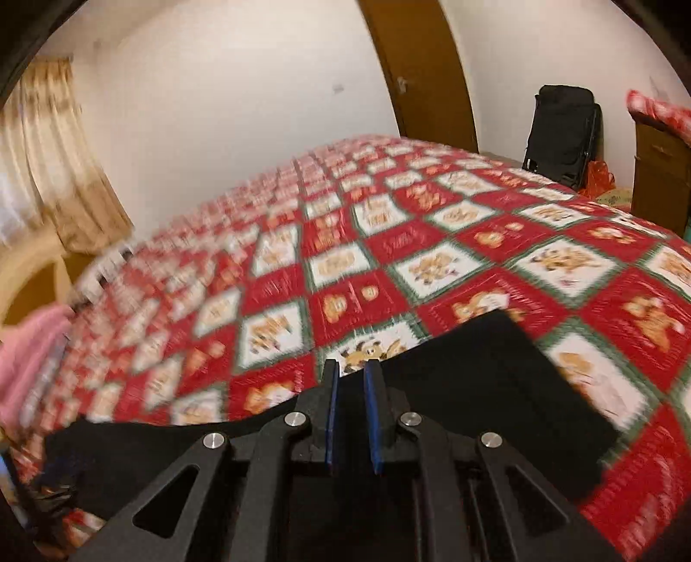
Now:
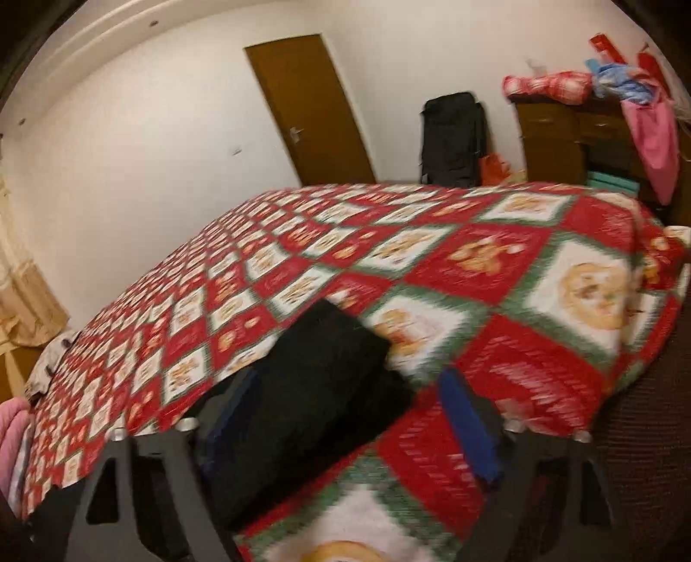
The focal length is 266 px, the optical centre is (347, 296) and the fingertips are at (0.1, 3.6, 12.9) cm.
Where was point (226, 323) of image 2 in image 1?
[333, 282]
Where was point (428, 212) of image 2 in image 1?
[582, 226]
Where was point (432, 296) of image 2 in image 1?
[614, 354]
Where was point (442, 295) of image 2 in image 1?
[623, 358]
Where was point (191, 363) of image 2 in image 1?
[284, 324]
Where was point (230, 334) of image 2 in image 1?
[341, 301]
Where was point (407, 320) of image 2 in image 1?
[589, 376]
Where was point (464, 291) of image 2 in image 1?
[643, 364]
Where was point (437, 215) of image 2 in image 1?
[594, 236]
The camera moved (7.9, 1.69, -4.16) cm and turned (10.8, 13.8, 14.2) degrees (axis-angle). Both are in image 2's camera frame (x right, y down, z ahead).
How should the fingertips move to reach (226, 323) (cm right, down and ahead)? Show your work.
In image 1: (333, 282)
Lens distortion: too large to triangulate
Estimated depth ≈ 33.0 cm
Right of the camera ≈ -16.3 cm
Down from the camera ≈ 3.5 cm
From the fingertips = (right, down, depth) - fingertips = (-16.3, 3.5, 33.0) - (0.1, 3.6, 12.9) = (-16.4, -0.1, 20.1) cm
Between the fingers? no
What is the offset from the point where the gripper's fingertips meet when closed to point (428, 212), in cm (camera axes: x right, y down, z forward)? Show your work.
In image 1: (582, 226)
Lens distortion: too large to triangulate
Estimated depth ≈ 30.9 cm
Right of the camera ≈ 10.1 cm
Down from the camera ≈ -10.5 cm
From the fingertips = (right, down, depth) - fingertips = (10.1, -10.5, 30.9) - (0.1, 3.6, 12.9) = (10.0, -14.1, 18.0) cm
Between the fingers? no
